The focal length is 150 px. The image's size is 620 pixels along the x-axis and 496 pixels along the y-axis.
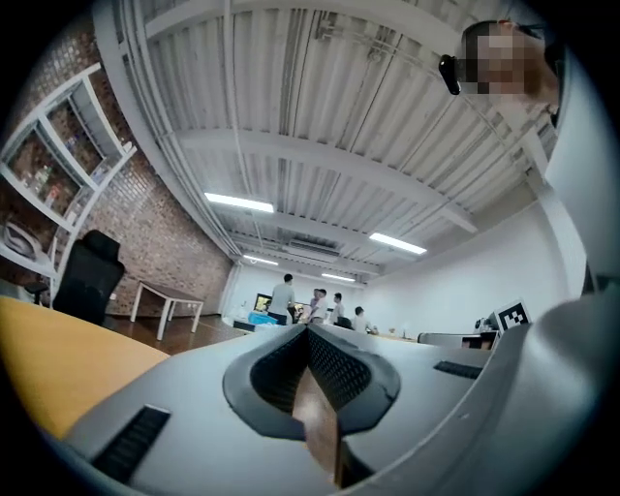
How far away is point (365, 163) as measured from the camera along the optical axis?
1587mm

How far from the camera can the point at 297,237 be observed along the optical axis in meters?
4.060

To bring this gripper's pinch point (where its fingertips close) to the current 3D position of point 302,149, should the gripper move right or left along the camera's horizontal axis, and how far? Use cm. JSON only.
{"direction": "left", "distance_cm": 7.5}

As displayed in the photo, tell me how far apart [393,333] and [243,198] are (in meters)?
4.045

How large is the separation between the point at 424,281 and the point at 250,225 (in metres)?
4.693

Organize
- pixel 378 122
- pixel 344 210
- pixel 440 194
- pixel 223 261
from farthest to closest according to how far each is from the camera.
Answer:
pixel 223 261 > pixel 344 210 > pixel 440 194 > pixel 378 122

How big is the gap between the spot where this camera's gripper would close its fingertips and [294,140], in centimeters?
196.0

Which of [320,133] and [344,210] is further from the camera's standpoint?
[344,210]

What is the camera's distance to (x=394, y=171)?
164.0 cm

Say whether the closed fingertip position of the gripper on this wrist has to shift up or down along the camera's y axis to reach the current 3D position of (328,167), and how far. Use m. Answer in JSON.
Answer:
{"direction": "up", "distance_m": 0.997}

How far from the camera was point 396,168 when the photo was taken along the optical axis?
165.3cm

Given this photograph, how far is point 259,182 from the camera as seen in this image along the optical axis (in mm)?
2394

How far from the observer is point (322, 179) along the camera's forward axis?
2122 millimetres

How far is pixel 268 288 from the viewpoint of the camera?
5.215 meters

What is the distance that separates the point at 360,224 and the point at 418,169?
1560 mm

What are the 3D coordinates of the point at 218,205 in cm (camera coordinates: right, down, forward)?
(-200.0, -91.5, 289.2)

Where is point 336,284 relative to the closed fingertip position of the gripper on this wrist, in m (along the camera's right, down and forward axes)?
(1.081, 1.402, 5.413)

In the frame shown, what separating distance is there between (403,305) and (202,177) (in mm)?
5587

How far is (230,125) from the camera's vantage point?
1.455m

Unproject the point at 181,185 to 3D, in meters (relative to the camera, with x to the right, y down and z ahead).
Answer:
(-2.409, -1.170, 2.142)

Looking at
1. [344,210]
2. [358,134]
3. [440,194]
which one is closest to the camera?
[358,134]

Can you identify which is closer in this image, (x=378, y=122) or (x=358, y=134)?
(x=378, y=122)

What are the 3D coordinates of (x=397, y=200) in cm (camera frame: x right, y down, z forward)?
(147.1, -77.7, 214.0)

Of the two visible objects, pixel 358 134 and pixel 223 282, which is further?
pixel 223 282

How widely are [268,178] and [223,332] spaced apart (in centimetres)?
374.4

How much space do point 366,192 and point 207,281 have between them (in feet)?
15.920

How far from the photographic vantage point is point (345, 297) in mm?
5440
